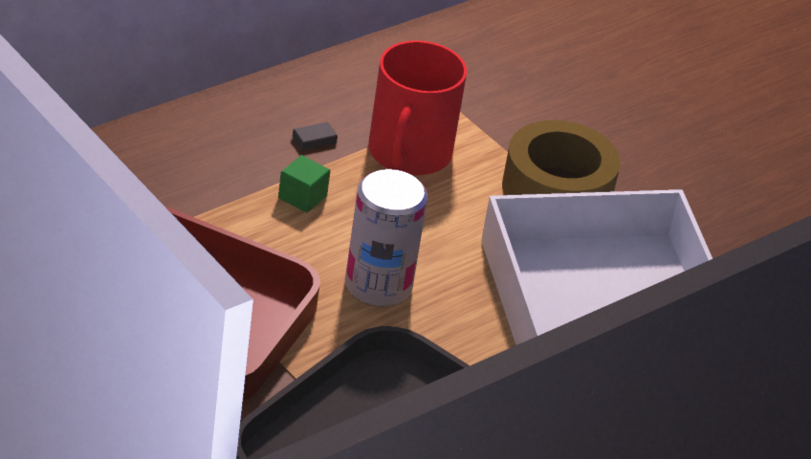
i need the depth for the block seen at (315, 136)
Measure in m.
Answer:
Its depth is about 2.42 metres.
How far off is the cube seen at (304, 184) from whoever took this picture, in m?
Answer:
2.32 metres from the camera.
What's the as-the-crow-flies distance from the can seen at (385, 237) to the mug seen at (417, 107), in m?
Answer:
That's roughly 0.21 metres.
